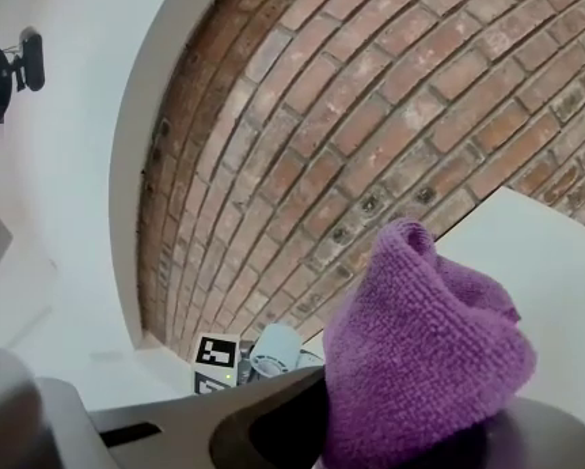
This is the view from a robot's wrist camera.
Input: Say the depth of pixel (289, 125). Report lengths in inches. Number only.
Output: 15.4
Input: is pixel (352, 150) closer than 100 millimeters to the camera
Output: No.
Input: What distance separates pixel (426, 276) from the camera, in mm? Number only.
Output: 59
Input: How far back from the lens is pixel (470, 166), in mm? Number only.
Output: 277
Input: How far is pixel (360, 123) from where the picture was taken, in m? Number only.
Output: 0.338
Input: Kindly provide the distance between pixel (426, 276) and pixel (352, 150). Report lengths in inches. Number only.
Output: 13.9
